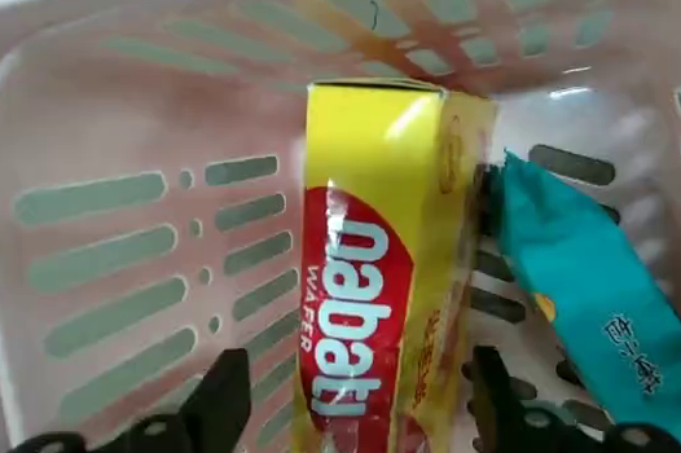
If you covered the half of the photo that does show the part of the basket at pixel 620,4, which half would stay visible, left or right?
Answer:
Left
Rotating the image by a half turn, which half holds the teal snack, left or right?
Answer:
Left
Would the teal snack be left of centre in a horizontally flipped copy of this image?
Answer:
Yes
